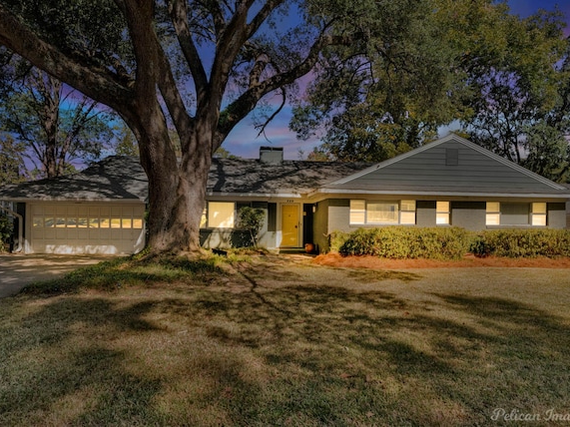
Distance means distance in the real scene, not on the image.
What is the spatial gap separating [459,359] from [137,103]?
334 inches

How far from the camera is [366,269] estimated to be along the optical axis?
10.6m

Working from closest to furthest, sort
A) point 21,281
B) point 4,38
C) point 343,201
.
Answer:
point 4,38
point 21,281
point 343,201

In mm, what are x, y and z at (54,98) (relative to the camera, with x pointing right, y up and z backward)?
(-14158, 7077, -20799)

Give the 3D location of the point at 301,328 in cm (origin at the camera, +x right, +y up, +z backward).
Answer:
(24, -165, -487)

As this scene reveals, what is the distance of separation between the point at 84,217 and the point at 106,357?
1310 cm

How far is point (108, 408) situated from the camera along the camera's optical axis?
2.78m

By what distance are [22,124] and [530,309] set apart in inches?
1071

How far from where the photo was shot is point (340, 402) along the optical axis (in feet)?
9.52

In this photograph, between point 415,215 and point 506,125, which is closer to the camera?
point 415,215

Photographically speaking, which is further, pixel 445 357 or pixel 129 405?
pixel 445 357

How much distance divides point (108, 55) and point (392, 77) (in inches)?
426

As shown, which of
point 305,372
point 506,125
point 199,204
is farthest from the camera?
point 506,125

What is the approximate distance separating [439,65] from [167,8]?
30.4 feet

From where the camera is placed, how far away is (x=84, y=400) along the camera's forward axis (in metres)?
2.90

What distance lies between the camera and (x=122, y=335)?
14.7ft

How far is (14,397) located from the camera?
2.95 metres

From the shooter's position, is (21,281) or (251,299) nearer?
(251,299)

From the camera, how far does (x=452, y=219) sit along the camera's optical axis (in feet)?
47.7

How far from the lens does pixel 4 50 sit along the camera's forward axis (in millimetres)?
11024

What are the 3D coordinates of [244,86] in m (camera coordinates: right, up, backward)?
(-1.81, 5.61, -14.99)

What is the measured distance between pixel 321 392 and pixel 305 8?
1180cm

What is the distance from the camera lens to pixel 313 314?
5.57 m
